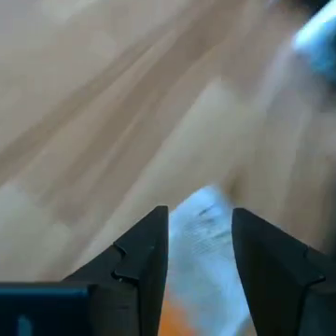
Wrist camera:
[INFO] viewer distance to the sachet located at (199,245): 15 cm
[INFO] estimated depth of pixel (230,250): 16 cm
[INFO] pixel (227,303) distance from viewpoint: 15 cm
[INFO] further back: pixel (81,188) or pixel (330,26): pixel (330,26)
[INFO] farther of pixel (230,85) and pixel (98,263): pixel (230,85)
